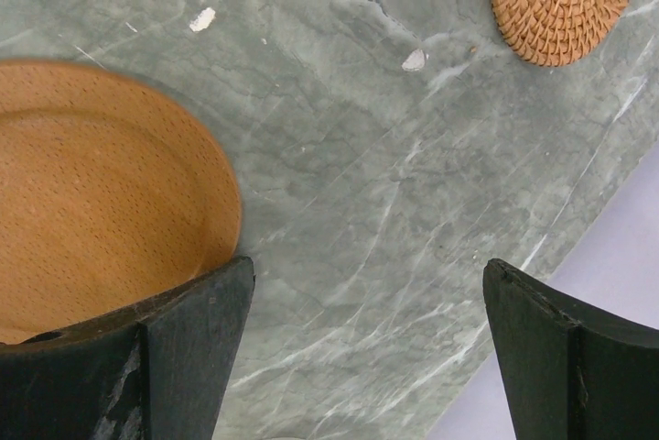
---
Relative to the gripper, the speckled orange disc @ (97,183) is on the left.
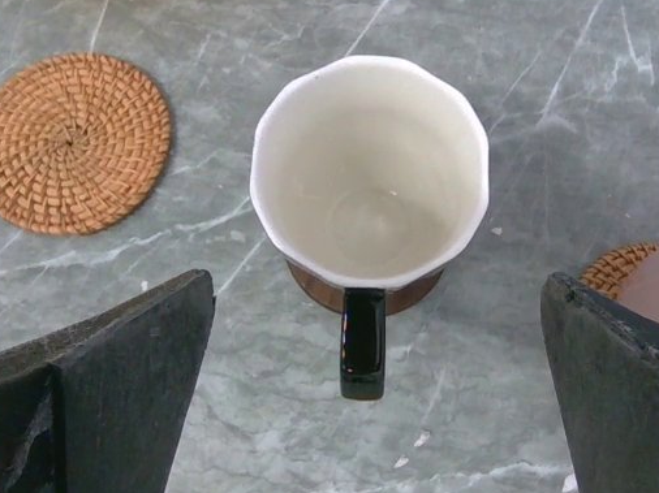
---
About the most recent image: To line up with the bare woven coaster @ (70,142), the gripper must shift left.
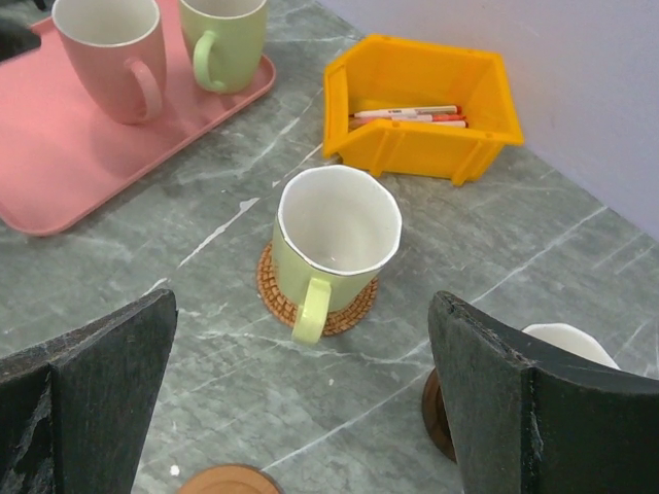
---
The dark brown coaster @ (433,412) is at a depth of 14 in.
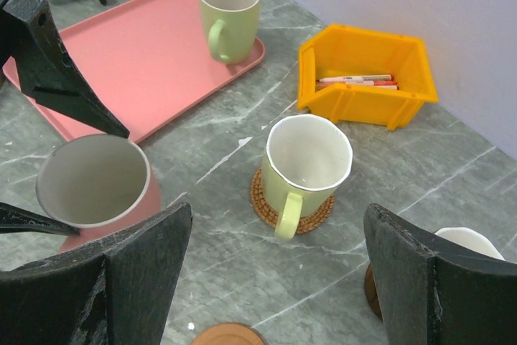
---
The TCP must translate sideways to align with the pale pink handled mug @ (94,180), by 7 in to the left.
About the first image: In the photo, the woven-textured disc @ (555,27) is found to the right of the gripper.
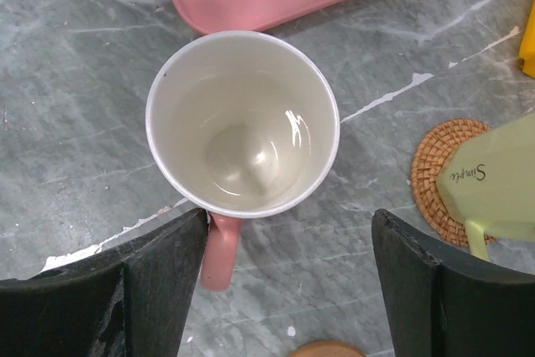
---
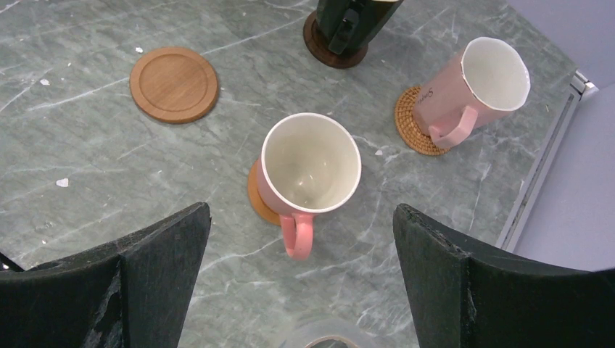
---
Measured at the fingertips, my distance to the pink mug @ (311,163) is 7 in.
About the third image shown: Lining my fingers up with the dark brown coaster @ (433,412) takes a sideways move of 4 in to the right.
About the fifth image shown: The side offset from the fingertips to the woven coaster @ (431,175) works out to 4 in to the right.
